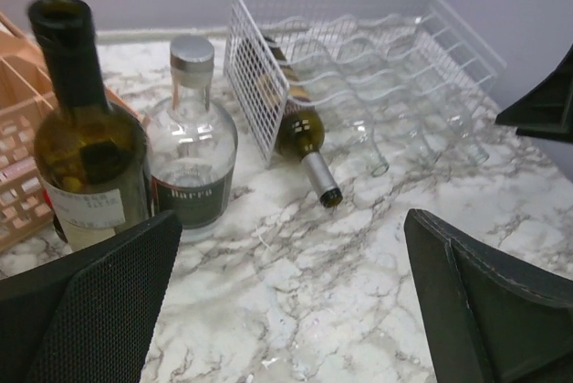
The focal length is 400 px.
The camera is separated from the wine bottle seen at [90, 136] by 25.3cm.
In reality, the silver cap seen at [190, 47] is 3.2cm wide.
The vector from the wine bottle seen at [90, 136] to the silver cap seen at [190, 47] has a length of 10.0cm.
